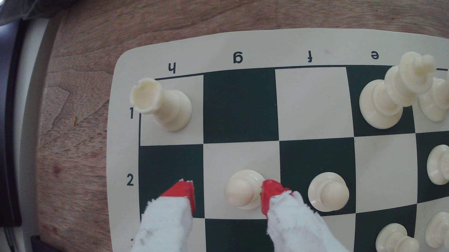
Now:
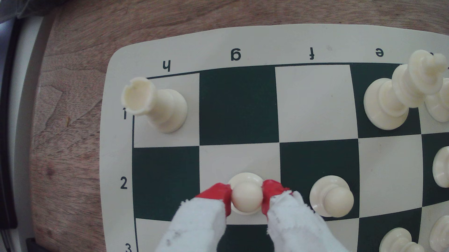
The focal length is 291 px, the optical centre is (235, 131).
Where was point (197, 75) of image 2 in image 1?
[201, 76]
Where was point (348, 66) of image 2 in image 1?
[344, 68]
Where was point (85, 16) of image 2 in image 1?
[91, 19]
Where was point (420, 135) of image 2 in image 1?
[414, 134]
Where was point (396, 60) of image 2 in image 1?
[391, 62]
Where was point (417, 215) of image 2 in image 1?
[412, 211]
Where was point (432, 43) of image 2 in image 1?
[426, 46]
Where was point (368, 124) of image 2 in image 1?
[364, 123]
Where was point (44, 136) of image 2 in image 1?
[51, 135]
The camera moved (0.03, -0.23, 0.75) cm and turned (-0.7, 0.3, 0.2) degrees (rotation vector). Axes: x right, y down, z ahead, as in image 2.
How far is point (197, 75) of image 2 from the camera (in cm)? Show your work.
Match in image 1: (201, 76)
Lens distortion: small
Corrected for the turn = (201, 76) rotated by (0.7, -0.3, -0.2) degrees = (199, 72)
Parallax in y = 72 − 75 = -3 px, too small to triangulate
Estimated depth ≈ 14.1 cm
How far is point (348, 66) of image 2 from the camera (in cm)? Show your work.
Match in image 1: (344, 68)
Lens distortion: too large to triangulate
Estimated depth ≈ 12.8 cm
